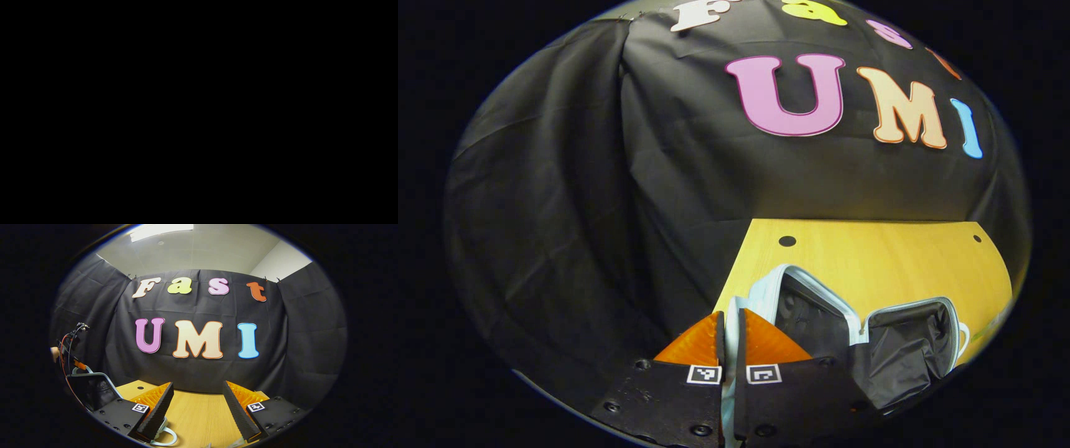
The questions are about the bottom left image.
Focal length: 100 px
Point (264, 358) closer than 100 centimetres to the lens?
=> Yes.
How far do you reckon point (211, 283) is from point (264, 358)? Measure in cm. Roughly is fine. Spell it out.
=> Ninety centimetres.
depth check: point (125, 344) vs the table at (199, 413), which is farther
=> Point (125, 344).
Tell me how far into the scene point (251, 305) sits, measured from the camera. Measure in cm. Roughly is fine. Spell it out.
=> Seventy-five centimetres.
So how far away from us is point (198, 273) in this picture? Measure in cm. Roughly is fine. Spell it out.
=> Eighty-two centimetres.
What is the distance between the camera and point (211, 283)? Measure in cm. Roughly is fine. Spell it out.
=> Eighty centimetres.
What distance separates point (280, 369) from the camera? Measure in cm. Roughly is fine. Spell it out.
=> Sixty-seven centimetres.
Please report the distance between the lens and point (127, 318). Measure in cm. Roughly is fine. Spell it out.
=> Seventy-three centimetres.
